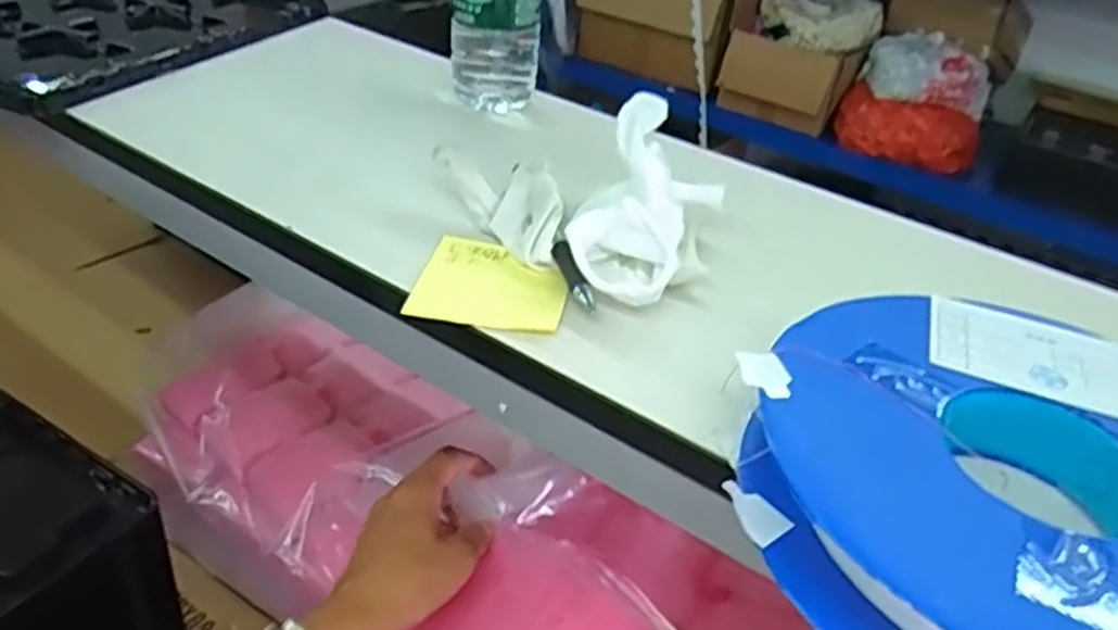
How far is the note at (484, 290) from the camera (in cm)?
41.6
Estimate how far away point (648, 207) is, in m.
0.400
